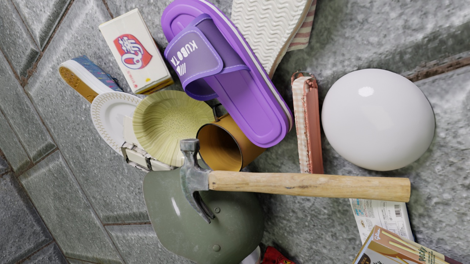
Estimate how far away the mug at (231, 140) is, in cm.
58.9
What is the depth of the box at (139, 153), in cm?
78.8
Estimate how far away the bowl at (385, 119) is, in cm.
45.1
